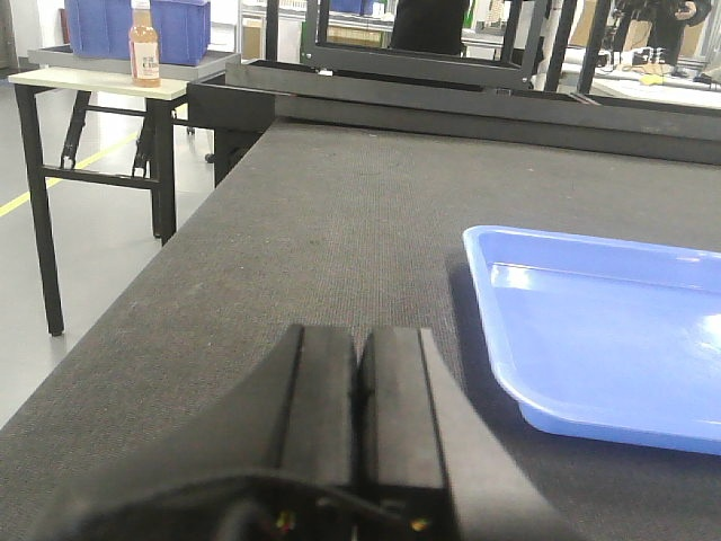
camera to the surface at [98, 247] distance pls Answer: 198.0 cm.
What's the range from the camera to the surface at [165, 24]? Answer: 132.2 cm.
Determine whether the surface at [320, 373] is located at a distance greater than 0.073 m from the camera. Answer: Yes.
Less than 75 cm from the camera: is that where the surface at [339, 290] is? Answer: Yes.
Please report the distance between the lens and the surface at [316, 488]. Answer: 6.7 cm.
